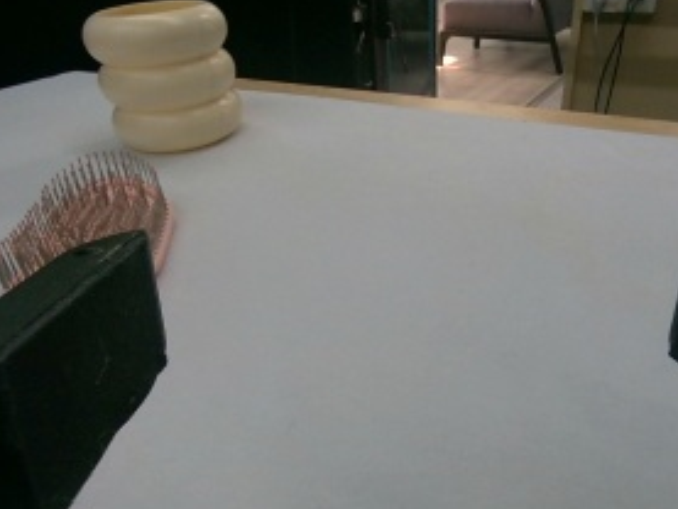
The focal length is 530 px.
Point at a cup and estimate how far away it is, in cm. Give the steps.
Pixel: (167, 74)
Edges: (102, 87), (234, 63)
Size in the image = sqrt((234 - 102)^2 + (87 - 63)^2) = 134 px
Physical size ≈ 9.8 cm
Depth = focal length * physical size / size in the image = 530 * 9.8 / 134 = 38.8 cm
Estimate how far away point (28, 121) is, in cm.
51.3
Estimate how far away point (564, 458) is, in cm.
16.3
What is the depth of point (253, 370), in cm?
20.6
